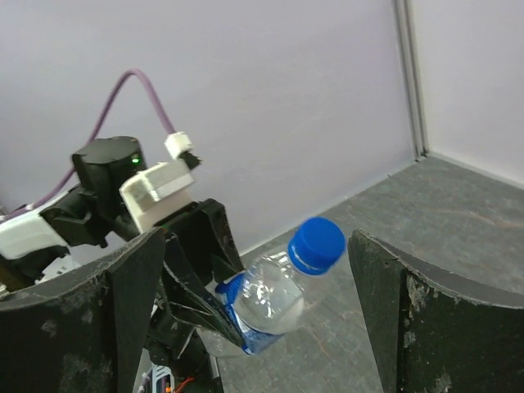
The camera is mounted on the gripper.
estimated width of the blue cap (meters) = 0.03
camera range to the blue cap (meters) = 0.19
